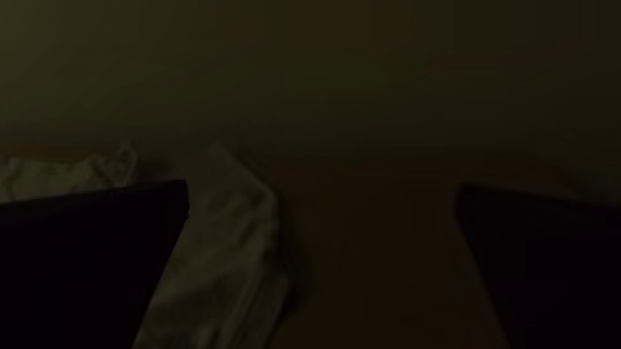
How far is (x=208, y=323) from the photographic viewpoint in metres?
0.281

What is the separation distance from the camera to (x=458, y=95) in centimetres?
56.1

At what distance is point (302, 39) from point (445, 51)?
0.195 m

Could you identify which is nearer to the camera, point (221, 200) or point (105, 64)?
point (221, 200)

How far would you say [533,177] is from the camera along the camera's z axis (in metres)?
0.474

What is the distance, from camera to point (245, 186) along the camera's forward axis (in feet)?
1.609

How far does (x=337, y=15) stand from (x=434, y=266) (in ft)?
1.146

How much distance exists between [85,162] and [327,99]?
352 mm

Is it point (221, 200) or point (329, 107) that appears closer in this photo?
point (221, 200)

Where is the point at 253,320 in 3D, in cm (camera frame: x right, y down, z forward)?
(-3.9, 10.3, 28.5)

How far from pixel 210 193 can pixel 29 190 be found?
239 millimetres

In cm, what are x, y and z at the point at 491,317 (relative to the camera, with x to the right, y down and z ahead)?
(12.5, 10.7, 27.4)

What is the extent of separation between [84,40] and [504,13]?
619 millimetres

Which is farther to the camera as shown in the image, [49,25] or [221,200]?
[49,25]

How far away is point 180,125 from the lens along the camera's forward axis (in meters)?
0.601

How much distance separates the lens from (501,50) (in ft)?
1.751

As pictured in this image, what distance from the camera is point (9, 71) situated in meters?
0.593

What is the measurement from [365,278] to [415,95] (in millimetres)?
317

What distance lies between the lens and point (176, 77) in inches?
22.68

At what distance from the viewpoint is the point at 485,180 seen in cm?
48.2

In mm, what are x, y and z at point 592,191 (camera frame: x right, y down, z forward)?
(469, 52, 610)
